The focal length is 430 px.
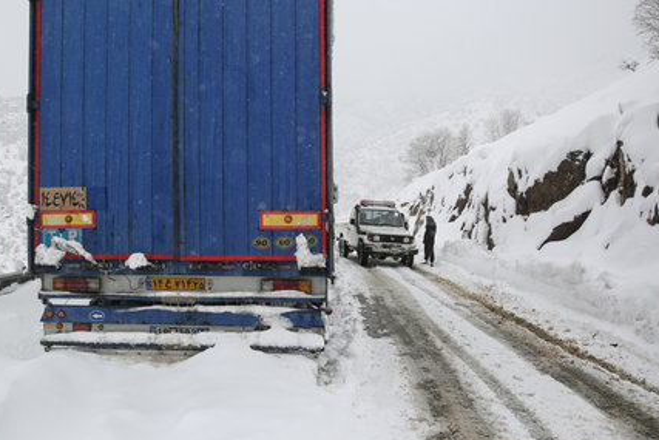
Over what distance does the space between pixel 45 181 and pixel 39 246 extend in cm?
71

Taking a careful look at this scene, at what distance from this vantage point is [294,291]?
459 centimetres

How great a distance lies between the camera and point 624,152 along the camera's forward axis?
10360 millimetres

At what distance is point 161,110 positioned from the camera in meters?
4.39

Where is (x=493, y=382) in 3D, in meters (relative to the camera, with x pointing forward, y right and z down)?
(5.09, 1.81, 1.82)

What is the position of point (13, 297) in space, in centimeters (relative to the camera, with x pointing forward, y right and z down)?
(716, -572, 139)

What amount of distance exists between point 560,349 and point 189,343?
16.7ft

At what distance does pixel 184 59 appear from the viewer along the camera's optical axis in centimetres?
440

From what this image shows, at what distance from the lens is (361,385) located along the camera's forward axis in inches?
191

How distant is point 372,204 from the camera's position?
17.3 meters

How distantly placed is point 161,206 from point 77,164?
1.04 m

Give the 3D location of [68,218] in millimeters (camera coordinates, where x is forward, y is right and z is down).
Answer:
(4380, -2858, -18)

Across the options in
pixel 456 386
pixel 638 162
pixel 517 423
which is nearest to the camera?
pixel 517 423

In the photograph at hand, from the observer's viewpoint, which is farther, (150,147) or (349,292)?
(349,292)

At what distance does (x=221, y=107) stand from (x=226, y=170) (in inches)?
26.7

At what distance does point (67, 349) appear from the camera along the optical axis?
455 centimetres

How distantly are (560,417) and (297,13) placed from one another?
4.73 metres

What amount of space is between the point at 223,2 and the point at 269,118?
134cm

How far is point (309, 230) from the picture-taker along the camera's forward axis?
4.52 meters

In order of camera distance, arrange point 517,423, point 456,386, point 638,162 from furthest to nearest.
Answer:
point 638,162
point 456,386
point 517,423

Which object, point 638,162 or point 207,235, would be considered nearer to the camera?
point 207,235

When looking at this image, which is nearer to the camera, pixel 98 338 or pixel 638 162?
pixel 98 338

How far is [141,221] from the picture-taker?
442 centimetres
